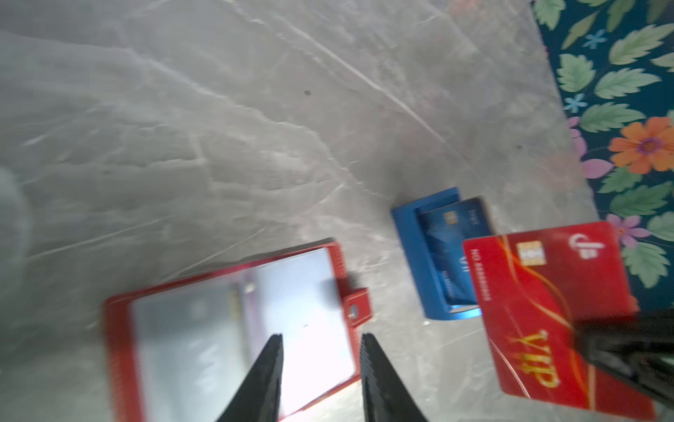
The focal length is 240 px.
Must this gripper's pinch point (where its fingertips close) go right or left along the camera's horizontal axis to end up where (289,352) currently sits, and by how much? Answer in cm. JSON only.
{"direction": "left", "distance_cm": 2.5}

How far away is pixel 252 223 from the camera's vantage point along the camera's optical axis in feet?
0.589

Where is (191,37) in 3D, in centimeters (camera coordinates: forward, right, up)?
(18.8, -10.7, 13.1)

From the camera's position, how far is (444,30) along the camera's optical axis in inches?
13.35

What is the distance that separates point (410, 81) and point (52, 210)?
33.6cm

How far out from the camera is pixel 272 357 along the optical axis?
0.260ft

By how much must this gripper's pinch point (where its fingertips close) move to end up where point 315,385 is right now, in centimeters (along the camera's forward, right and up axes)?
(8.2, -0.7, -7.0)

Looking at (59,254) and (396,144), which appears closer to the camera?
(59,254)

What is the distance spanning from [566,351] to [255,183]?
202 millimetres

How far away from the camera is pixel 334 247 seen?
0.665 feet

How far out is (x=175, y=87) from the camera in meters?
0.176

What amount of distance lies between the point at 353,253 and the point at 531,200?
0.324 metres

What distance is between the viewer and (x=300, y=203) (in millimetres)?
199

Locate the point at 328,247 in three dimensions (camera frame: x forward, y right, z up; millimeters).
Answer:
(200, 3, -27)

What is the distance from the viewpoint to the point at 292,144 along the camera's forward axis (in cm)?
20.6

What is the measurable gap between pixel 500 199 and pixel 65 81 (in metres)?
0.445

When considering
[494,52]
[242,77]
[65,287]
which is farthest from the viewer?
[494,52]

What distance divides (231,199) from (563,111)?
0.631 metres

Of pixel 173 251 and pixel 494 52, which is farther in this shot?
pixel 494 52

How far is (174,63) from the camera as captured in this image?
17.9 cm

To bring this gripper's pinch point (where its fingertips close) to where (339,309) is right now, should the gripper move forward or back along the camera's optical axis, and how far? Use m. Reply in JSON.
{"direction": "forward", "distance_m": 0.098}

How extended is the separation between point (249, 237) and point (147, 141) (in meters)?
0.092

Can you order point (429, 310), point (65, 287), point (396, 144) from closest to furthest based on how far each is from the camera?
1. point (65, 287)
2. point (429, 310)
3. point (396, 144)

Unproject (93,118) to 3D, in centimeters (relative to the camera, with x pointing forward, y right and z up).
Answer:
(15.3, -15.1, 5.7)

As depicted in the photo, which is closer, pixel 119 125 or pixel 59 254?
pixel 59 254

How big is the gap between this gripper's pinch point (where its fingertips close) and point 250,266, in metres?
0.097

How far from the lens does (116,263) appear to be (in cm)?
14.3
